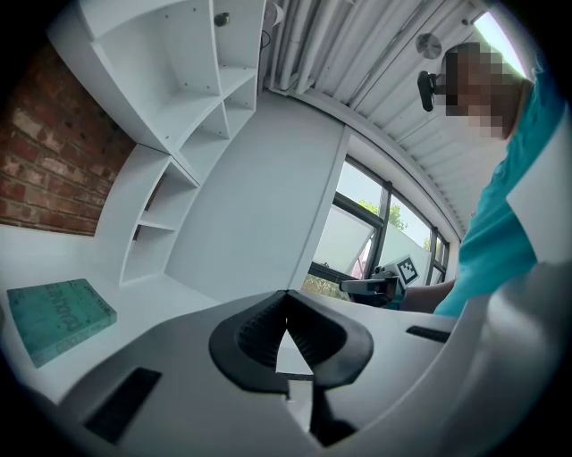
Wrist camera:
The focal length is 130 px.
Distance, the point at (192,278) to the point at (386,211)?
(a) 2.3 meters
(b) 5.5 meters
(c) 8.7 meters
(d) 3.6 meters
(a) 2.3 meters

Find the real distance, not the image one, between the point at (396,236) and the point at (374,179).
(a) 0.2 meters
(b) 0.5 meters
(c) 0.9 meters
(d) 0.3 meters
(c) 0.9 meters

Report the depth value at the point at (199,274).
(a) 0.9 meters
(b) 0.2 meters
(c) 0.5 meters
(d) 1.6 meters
(a) 0.9 meters

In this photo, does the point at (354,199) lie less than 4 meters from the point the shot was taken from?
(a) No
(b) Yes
(b) Yes

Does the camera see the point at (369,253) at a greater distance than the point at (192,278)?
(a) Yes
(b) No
(a) Yes

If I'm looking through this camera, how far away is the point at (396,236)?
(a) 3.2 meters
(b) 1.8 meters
(b) 1.8 meters

